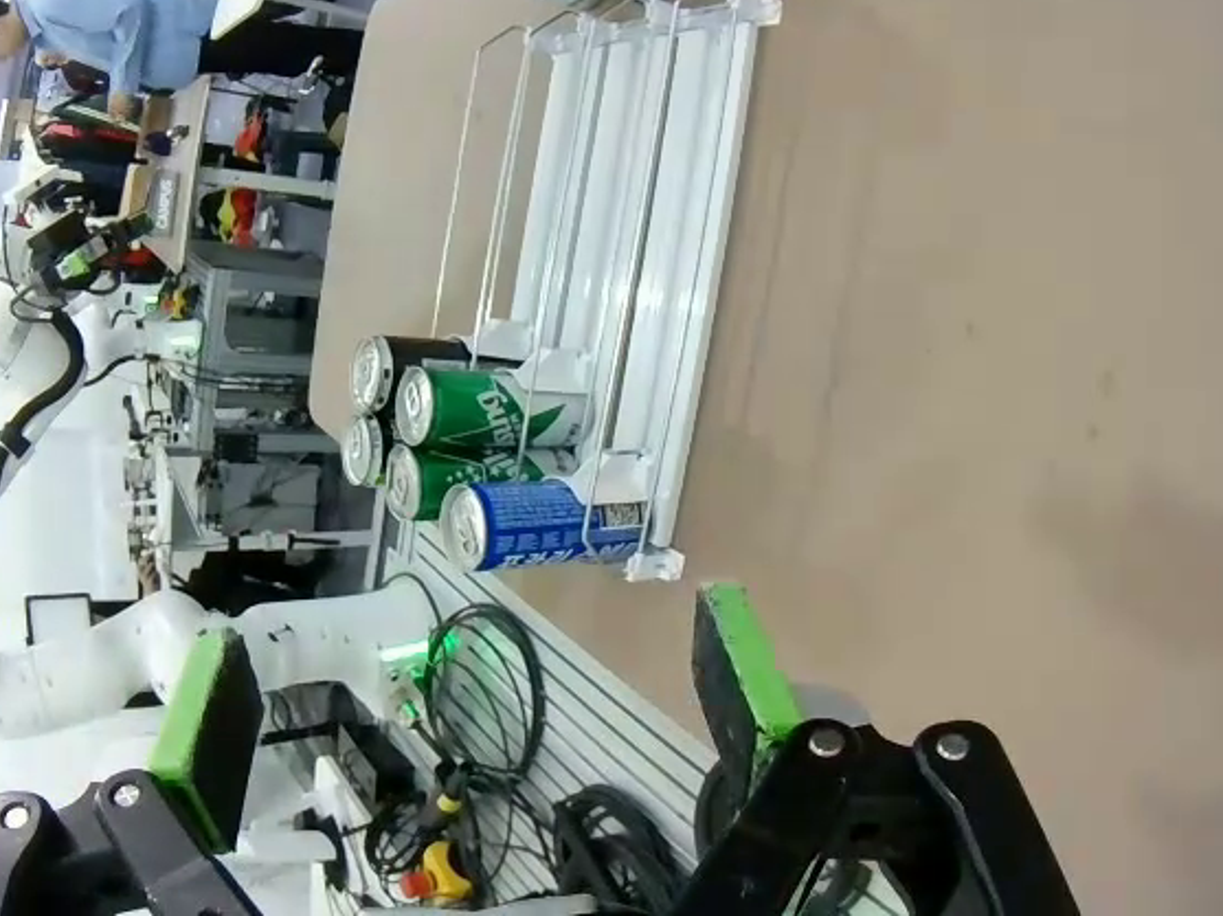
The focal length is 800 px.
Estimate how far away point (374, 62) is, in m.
0.972
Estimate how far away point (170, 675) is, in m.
0.820
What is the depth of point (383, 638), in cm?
103.3
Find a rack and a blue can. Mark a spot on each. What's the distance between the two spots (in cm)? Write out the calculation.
Rack: pixel (629, 207), depth ≈ 55.2 cm
Blue can: pixel (497, 526), depth ≈ 44.8 cm
Difference across the image ≈ 22.7 cm
Depth difference = 55.2 - 44.8 = 10.4 cm
Total distance = √(difference across the image² + depth difference²) = √(22.7² + 10.4²) = 25.0 cm
